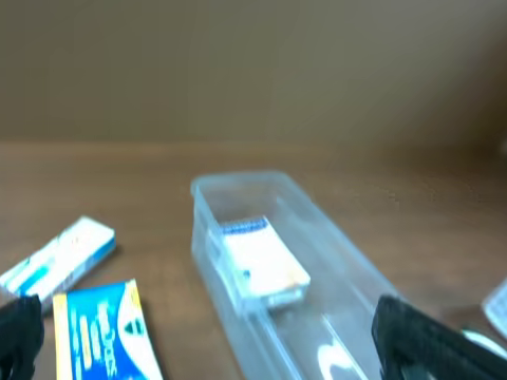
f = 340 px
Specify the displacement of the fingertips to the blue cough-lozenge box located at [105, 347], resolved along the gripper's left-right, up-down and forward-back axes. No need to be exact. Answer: 88 millimeters to the left, 174 millimeters down, 129 millimeters forward
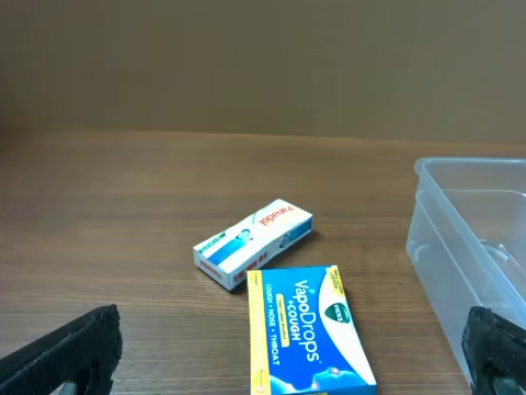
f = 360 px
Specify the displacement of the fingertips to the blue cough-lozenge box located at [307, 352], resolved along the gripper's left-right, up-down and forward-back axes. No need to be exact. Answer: 10 millimeters to the right, 128 millimeters down, 100 millimeters forward
